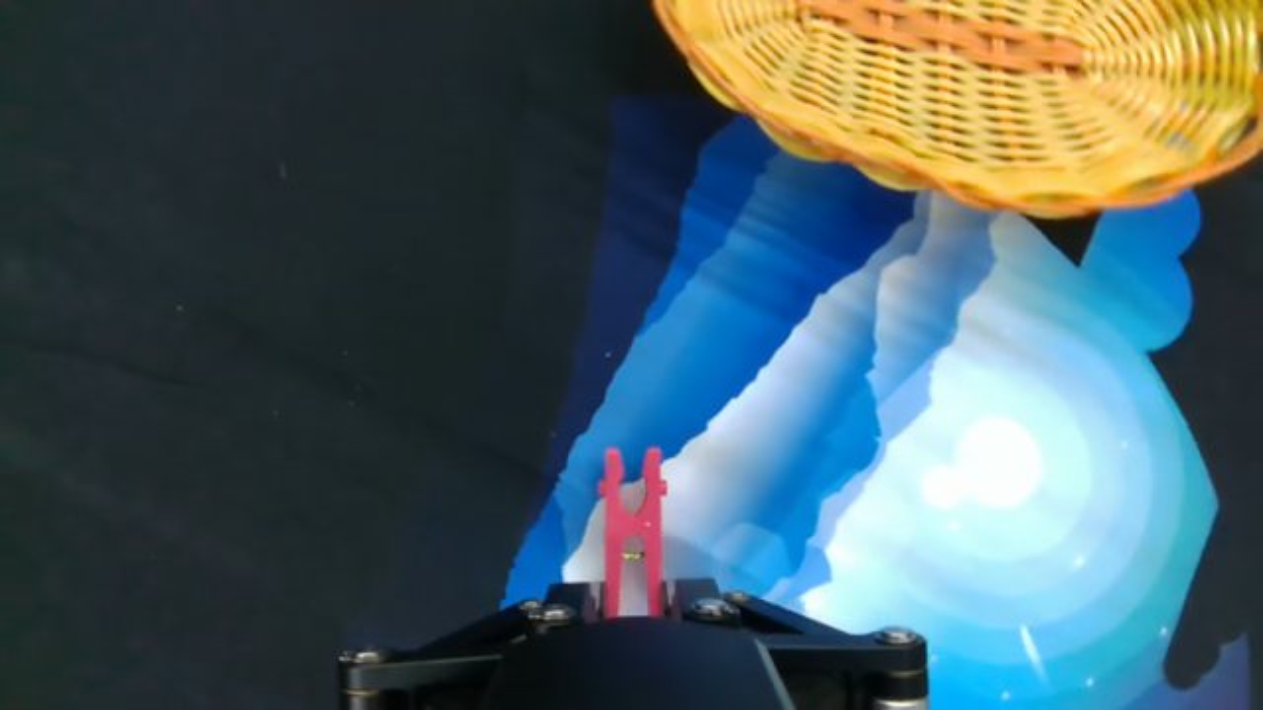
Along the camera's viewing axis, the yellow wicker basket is 31.1 cm out.
